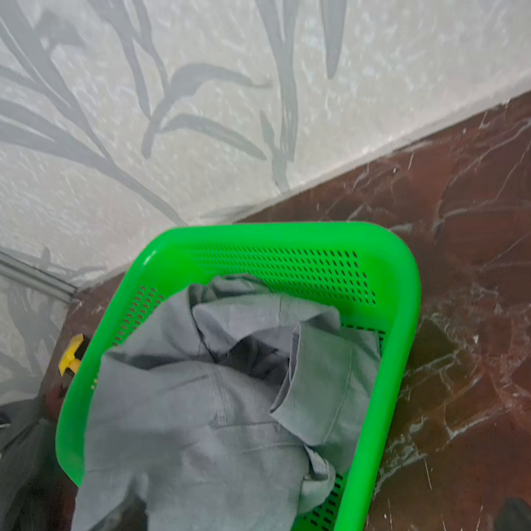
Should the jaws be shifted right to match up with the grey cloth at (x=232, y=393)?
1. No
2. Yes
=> 1
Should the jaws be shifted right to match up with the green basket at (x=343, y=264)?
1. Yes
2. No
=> 1
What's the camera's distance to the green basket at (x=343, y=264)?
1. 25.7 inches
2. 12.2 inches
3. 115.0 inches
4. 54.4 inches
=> 2
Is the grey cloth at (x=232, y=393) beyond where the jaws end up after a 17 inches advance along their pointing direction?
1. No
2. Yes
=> 1
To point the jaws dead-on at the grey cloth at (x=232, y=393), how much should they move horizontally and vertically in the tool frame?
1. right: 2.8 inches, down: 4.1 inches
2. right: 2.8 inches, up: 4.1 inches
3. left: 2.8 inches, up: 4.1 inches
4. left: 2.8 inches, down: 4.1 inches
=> 4
